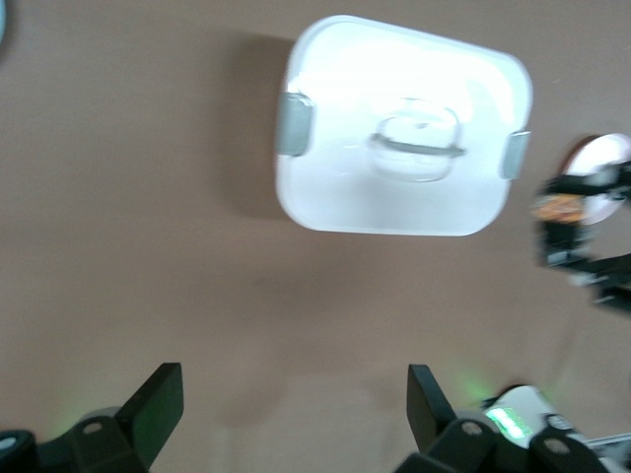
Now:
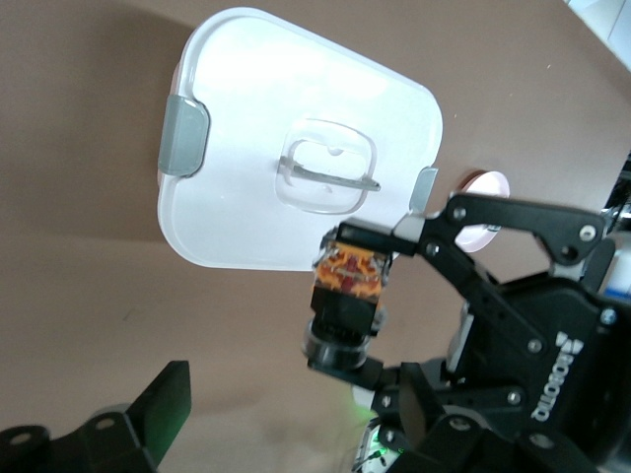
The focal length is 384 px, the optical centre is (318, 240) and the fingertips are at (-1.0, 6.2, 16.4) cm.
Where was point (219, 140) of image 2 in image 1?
[322, 125]
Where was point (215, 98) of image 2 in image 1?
[318, 92]
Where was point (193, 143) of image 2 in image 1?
[303, 128]
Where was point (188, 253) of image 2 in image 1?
[304, 219]
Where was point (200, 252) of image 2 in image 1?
[312, 217]
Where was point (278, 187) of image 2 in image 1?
[371, 161]
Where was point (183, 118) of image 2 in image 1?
[293, 110]
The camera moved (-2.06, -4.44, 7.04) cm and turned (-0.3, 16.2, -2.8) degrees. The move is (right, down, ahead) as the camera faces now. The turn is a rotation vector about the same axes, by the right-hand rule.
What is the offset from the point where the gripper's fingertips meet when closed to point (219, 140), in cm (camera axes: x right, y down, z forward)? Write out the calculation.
Match in image 1: (322, 125)
Lens distortion: small
With the camera's turn undone = (322, 125) rotated by (0.3, -16.2, 2.8) degrees = (217, 116)
Disparity in y = 116 - 140 = -24 px
Pixels from centre = 116 - 240 = -124 px
Depth = (focal length * move down - pixels from centre * move ahead) / disparity = (384 * (-4.44) - (-124) * 7.04) / (-24) = (-1704.96 - (-872.96)) / (-24) = -832 / (-24) = 34.7 cm
Right of the camera ≈ -9.1 cm
Down from the camera ≈ -9.2 cm
From the fingertips = (right, down, depth) - fingertips = (-9.1, -9.2, 34.7) - (-1.0, 6.2, 16.4) = (-8.1, -15.4, 18.3) cm
Between the fingers? no
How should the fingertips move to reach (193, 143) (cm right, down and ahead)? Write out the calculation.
Match in image 1: (303, 128)
Lens distortion: small
With the camera's turn undone = (303, 128) rotated by (0.3, -16.2, 2.8) degrees = (196, 117)
Disparity in y = 117 - 143 = -26 px
Pixels from centre = 117 - 240 = -123 px
Depth = (focal length * move down - pixels from centre * move ahead) / disparity = (384 * (-4.44) - (-123) * 7.04) / (-26) = (-1704.96 - (-865.92)) / (-26) = -839.04 / (-26) = 32.3 cm
Right of the camera = (x - centre x) * depth / focal length = (193 - 318) * 32.3 / 384 = -10.5 cm
Down from the camera = (y - centre y) * depth / focal length = (143 - 240) * 32.3 / 384 = -8.2 cm
From the fingertips = (right, down, depth) - fingertips = (-10.5, -8.2, 32.3) - (-1.0, 6.2, 16.4) = (-9.5, -14.4, 15.9) cm
Between the fingers? no
